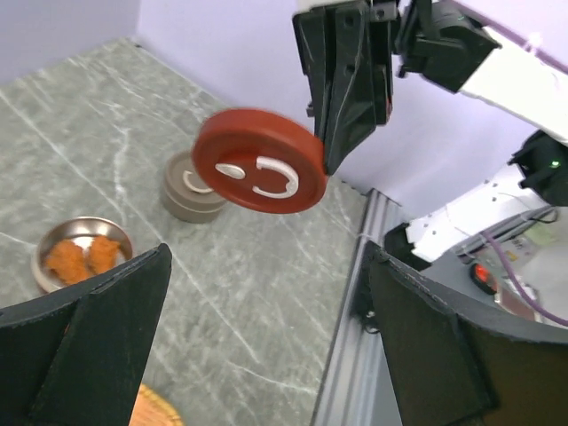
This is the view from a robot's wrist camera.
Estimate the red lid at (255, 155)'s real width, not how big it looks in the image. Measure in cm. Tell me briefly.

10.3 cm or so.

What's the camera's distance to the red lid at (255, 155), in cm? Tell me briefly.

Approximately 26.3 cm.

